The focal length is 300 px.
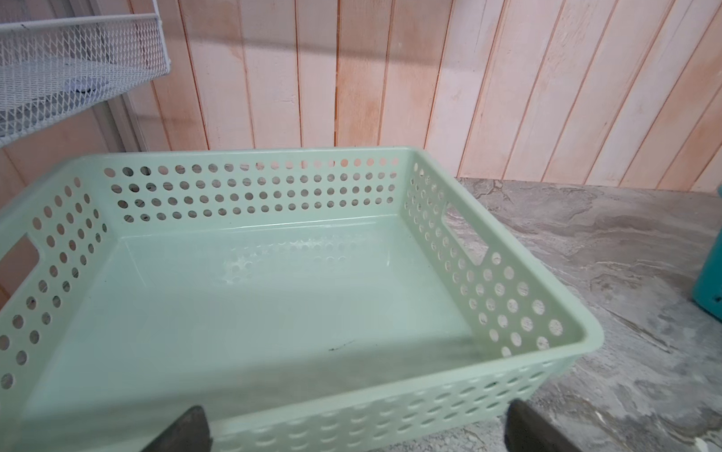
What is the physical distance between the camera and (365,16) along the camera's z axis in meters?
0.390

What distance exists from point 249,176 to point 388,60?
0.242 meters

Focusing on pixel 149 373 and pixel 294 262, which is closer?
pixel 149 373

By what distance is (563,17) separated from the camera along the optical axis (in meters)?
0.407

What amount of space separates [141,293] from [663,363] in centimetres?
43.9

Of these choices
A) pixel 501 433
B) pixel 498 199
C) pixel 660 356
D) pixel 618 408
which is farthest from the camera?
pixel 498 199

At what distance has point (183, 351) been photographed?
21.2cm

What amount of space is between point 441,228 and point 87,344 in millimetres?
298

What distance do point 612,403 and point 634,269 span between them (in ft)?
0.635

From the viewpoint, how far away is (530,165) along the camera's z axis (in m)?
0.501

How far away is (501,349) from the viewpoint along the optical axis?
0.698 feet

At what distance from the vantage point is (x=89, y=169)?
26.8 centimetres

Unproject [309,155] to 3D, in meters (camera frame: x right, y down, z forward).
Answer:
(-0.055, -0.067, 0.317)

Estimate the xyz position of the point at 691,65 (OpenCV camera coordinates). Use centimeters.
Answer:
(46.3, -20.8, 44.7)

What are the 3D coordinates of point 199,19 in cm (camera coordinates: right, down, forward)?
(-19.7, -23.2, 37.7)

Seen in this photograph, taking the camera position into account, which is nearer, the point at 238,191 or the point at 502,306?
the point at 502,306

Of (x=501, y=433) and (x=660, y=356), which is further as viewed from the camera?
(x=660, y=356)

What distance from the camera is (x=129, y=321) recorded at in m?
0.227

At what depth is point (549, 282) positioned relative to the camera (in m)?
0.182

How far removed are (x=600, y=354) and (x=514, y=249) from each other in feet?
0.428

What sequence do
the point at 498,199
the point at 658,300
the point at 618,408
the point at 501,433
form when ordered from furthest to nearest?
1. the point at 498,199
2. the point at 658,300
3. the point at 618,408
4. the point at 501,433

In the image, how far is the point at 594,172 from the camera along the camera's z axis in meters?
0.515

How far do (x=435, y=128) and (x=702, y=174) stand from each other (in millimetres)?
478
